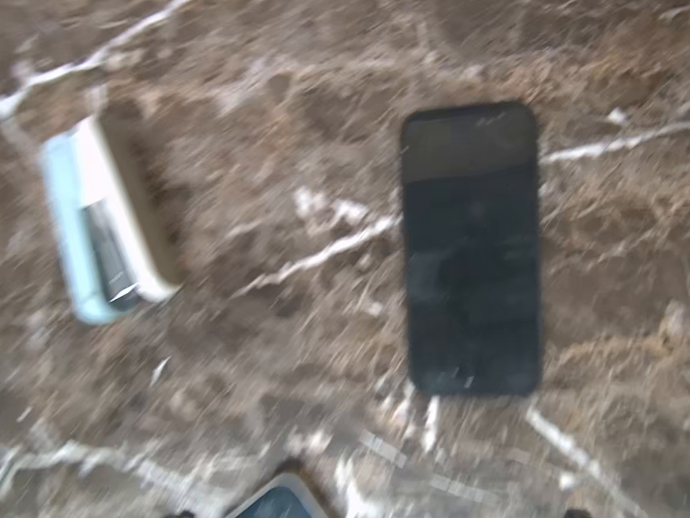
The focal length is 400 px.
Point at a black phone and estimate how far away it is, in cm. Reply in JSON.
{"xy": [472, 251], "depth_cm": 21.6}
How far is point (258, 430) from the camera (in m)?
0.244
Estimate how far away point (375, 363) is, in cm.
23.4
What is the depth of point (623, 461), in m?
0.218
